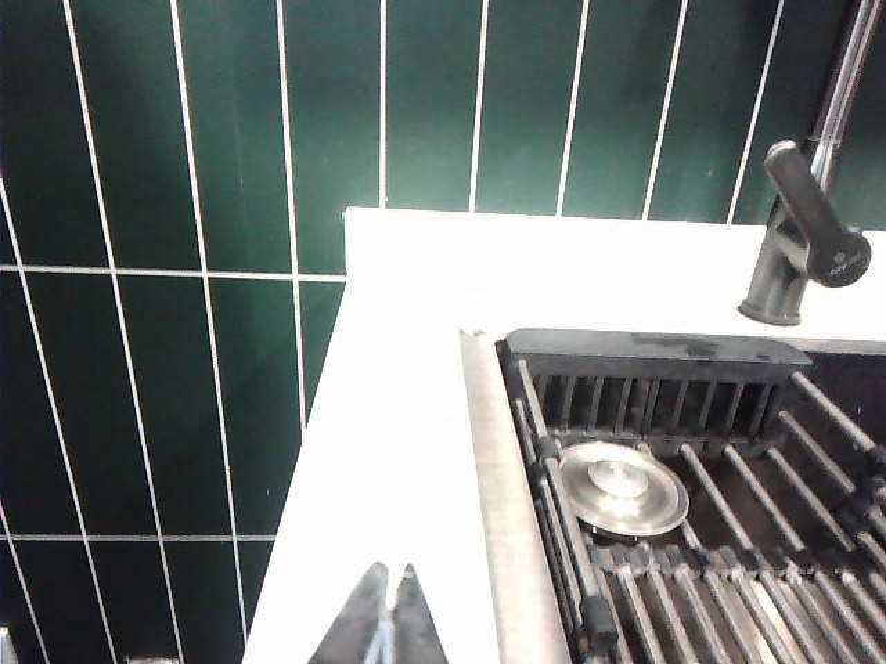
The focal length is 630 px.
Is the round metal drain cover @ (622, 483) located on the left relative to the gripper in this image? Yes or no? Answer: No.
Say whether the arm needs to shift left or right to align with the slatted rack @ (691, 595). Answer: Right, no doubt.
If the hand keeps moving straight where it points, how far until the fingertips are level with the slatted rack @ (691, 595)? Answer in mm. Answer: Still 162 mm.
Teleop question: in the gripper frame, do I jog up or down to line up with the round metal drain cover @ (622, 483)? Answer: Shift down.
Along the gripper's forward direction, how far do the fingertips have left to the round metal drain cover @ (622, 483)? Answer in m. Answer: About 0.232 m, forward only.
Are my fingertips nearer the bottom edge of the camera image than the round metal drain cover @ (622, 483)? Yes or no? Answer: Yes.
